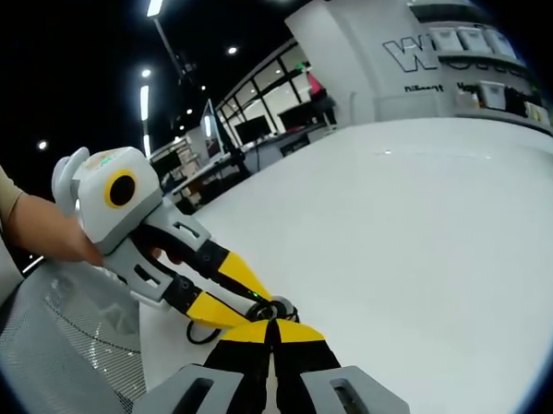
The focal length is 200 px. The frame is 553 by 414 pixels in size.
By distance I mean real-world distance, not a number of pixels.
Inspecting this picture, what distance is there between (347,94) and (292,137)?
855 millimetres

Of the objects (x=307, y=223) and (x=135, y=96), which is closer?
(x=307, y=223)

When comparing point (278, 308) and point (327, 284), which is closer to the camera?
point (278, 308)

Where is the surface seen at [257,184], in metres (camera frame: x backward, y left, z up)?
(-0.579, 0.058, 0.066)

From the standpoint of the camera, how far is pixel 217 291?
8.08 inches

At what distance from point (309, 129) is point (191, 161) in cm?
284.6

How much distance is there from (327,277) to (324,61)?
2480 millimetres

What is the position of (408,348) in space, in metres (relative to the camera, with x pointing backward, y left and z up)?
(-0.076, -0.084, -0.085)

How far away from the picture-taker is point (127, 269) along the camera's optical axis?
112mm

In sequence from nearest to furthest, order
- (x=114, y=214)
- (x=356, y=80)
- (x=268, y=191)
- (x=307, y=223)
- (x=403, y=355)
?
1. (x=403, y=355)
2. (x=114, y=214)
3. (x=307, y=223)
4. (x=268, y=191)
5. (x=356, y=80)

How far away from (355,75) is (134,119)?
12.202 ft

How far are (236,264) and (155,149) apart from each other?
17.068 feet

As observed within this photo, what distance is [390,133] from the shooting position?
1.885 ft

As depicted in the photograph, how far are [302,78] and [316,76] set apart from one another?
1.07 metres

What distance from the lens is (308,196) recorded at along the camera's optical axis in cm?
34.8

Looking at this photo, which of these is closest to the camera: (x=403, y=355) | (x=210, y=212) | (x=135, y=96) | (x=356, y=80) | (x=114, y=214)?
(x=403, y=355)

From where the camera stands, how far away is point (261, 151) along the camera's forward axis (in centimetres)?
204.9

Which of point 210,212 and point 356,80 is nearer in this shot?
point 210,212

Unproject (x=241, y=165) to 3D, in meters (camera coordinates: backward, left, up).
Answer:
(-0.860, 0.157, 0.189)

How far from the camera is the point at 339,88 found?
189.8 centimetres

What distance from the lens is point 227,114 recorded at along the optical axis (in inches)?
174.60

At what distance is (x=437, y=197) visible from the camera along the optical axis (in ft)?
0.62

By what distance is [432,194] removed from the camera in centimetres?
19.9
